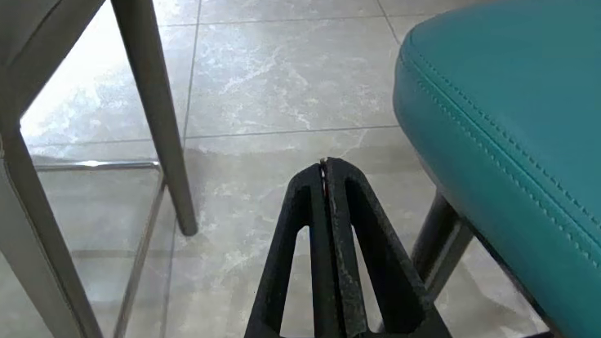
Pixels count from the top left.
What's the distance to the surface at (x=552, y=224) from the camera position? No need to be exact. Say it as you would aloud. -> two hundred twenty-three millimetres
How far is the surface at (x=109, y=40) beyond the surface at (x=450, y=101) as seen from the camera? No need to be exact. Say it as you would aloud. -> one thousand three hundred two millimetres
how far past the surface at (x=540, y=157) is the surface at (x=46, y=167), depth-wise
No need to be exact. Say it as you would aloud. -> eight hundred eighty millimetres
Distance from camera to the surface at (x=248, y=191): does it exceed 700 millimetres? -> yes
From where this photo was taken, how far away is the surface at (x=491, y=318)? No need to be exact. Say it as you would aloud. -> eight hundred sixty-three millimetres
